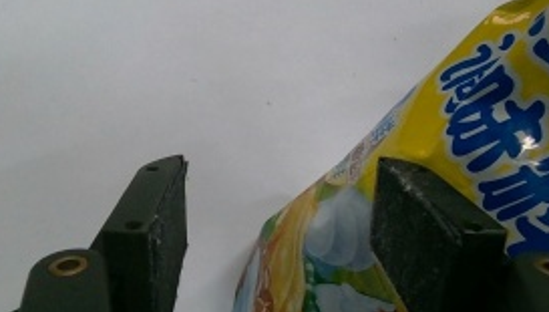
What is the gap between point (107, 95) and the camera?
20.5cm

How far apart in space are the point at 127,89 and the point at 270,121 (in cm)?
7.8

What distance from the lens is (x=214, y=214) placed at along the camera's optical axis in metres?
0.20

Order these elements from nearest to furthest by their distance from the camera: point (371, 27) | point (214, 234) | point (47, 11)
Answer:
point (214, 234) → point (47, 11) → point (371, 27)

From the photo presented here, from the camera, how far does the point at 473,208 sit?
0.259 ft

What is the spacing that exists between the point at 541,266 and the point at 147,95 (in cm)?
18.6

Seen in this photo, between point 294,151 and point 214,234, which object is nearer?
point 214,234

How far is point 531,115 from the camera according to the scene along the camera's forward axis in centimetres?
10.5

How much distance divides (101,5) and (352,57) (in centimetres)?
16.7

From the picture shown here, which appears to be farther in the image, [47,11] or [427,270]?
[47,11]

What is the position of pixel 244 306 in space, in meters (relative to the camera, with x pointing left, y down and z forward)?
(0.012, 0.059, 0.166)

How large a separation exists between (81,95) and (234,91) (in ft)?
0.27

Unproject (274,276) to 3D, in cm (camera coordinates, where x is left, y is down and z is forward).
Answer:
(0.0, 4.2, 14.9)

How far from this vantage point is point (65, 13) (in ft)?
0.72

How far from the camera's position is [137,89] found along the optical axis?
21.5cm

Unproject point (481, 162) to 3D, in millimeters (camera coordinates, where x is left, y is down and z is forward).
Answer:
(-49, 2, 108)

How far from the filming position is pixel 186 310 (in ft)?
0.55

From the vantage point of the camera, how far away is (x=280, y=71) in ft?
0.89

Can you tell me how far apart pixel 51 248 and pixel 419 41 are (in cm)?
31.4

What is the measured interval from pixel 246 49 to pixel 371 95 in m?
0.09

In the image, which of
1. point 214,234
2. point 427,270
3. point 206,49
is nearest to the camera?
point 427,270

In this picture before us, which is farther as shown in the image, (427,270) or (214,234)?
(214,234)

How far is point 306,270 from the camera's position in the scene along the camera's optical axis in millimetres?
135
